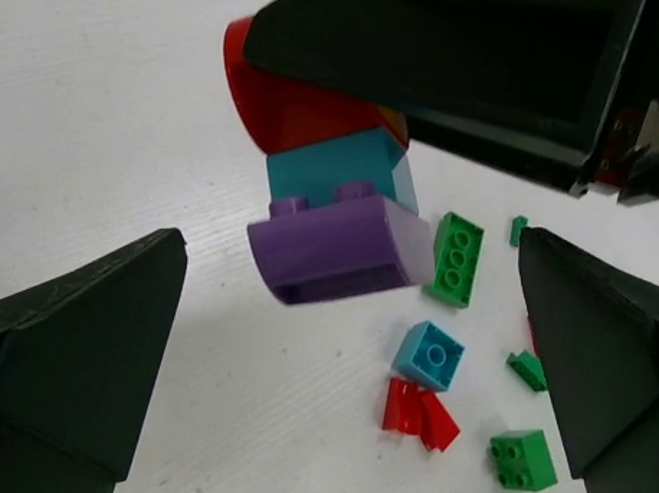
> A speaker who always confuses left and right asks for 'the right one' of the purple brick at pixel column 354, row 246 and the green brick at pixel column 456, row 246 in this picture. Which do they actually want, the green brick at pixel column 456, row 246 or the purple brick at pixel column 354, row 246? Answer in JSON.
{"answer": "the purple brick"}
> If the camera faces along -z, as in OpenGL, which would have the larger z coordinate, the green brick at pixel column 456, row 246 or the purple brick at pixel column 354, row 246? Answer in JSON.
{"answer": "the purple brick"}
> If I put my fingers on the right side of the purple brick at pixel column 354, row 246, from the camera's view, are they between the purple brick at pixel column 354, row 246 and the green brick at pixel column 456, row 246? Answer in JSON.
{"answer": "yes"}
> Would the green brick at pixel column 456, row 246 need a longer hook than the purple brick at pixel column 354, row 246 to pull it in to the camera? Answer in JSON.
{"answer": "yes"}
